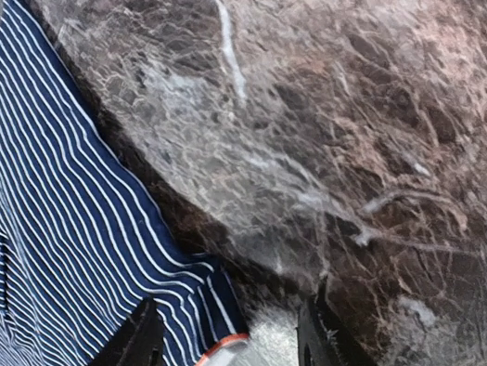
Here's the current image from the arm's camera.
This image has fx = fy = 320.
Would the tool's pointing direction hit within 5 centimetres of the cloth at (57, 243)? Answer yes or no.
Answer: No.
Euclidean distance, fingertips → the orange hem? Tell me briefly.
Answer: Something like 0.6 centimetres.
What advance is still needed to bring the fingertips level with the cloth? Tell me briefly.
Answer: Something like 4.8 centimetres.
